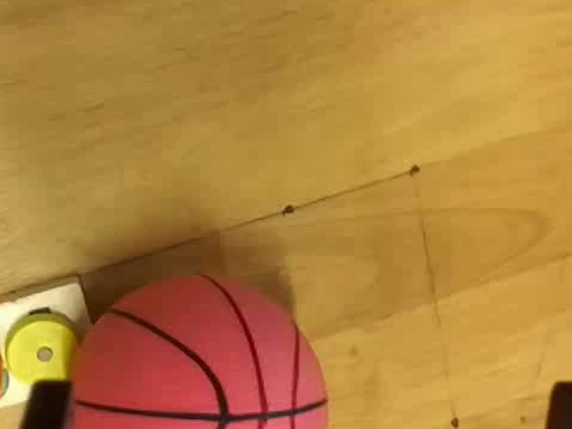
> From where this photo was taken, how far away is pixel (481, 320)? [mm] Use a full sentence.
Pixel (481, 320) has a depth from the camera of 508 millimetres.
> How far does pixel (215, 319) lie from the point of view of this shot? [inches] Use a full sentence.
The distance from the camera to pixel (215, 319) is 14.4 inches.
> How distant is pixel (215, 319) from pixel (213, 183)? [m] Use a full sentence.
The estimated distance from pixel (215, 319) to pixel (213, 183) is 0.094 metres.
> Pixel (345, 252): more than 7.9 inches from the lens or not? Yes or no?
Yes
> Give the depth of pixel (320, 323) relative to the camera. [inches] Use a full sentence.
Pixel (320, 323) is at a depth of 18.8 inches.
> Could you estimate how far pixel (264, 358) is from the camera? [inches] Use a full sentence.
The camera sees pixel (264, 358) at a depth of 14.2 inches.
